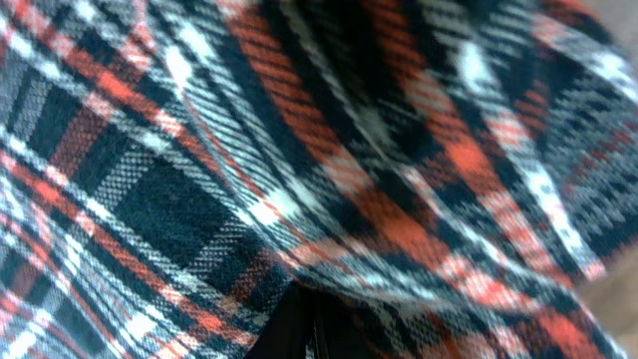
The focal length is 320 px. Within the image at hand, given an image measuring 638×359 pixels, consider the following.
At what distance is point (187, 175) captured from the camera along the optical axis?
81mm

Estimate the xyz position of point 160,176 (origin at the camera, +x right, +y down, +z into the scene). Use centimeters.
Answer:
(-3.9, -0.1, 8.1)

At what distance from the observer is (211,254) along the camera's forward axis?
0.269 ft

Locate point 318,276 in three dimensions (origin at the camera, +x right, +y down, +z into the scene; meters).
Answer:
(0.001, 0.024, 0.078)

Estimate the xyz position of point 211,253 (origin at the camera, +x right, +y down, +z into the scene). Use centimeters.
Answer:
(-2.6, 1.9, 8.2)

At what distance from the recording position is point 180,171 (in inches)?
3.20

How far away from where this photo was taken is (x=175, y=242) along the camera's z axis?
0.082m

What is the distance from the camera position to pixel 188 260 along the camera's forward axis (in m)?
0.082

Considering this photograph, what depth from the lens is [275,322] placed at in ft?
0.219

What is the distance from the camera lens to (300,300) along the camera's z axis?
0.256ft

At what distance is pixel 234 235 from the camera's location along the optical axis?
8.2cm

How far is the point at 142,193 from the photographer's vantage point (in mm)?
82
